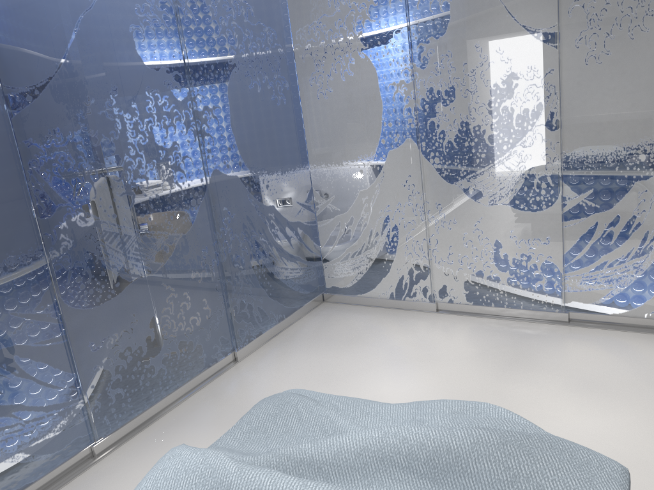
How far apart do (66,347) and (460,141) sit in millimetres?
2511

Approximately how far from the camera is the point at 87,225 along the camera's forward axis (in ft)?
8.81

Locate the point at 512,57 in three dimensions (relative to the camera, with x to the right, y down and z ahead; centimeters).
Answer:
(107, -108, 325)

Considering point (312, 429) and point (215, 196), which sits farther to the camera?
point (215, 196)

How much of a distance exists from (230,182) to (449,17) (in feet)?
5.39

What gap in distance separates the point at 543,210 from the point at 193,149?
82.8 inches

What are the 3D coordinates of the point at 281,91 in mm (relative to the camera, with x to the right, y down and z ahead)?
(-311, -1061, 3913)

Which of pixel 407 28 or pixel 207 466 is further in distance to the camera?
pixel 407 28

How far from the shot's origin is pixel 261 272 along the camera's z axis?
3.78 metres

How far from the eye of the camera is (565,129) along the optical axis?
3242mm

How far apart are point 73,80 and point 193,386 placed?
1.78 meters

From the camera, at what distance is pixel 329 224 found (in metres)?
4.21

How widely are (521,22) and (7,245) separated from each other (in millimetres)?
2855

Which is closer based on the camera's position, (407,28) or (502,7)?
(502,7)

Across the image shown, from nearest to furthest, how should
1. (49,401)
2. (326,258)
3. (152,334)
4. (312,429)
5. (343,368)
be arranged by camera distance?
1. (312,429)
2. (49,401)
3. (152,334)
4. (343,368)
5. (326,258)

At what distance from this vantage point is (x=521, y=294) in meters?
3.63

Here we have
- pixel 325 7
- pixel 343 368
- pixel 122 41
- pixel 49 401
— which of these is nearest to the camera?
pixel 49 401

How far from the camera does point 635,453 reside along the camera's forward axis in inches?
91.1

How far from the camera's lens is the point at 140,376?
2977 mm

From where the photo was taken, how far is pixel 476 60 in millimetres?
3362

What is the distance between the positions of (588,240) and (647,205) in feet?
1.19

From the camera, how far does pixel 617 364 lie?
118 inches

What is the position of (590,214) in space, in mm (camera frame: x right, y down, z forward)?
(1537, -177, 3304)
